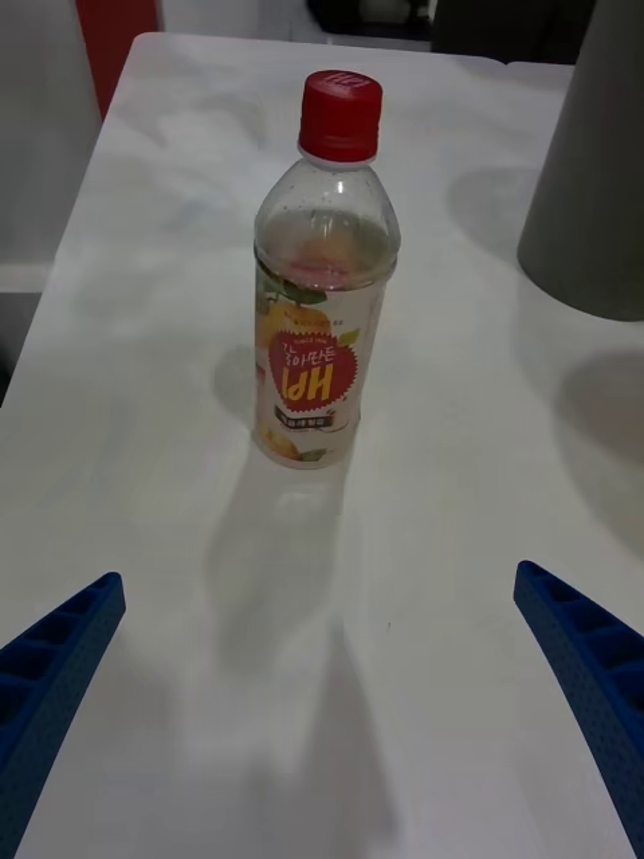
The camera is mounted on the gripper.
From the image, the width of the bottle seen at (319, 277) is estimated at 2.4 in.
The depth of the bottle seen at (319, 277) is 8.8 in.
